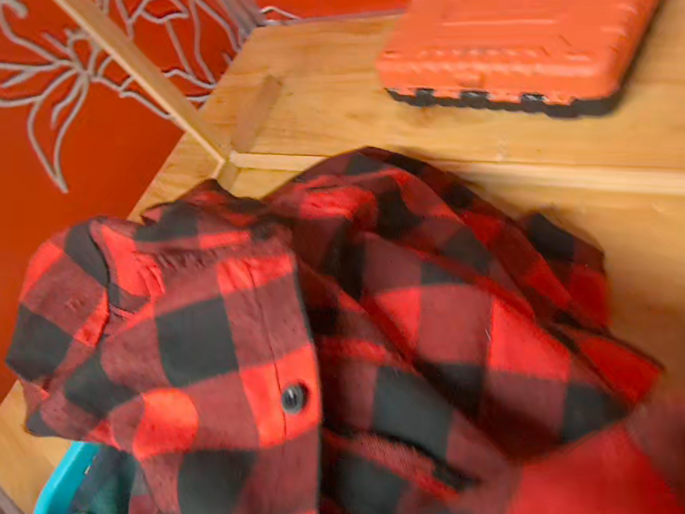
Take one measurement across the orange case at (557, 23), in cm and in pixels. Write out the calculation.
Real size ≈ 26.7 cm
Edge pixels: (389, 39), (652, 15)
Size in pixels = √((652 - 389)² + (39 - 15)²) = 264 px
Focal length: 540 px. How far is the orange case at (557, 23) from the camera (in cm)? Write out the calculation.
Distance from the camera = focal length · real size / size in pixels = 540 · 26.7 / 264 = 54.6 cm
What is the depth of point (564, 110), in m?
0.50
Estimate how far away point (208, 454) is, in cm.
25.0
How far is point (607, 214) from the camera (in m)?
0.45
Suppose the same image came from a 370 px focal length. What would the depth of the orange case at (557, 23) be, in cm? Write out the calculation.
Distance from the camera = focal length · real size / size in pixels = 370 · 26.7 / 264 = 37.4 cm
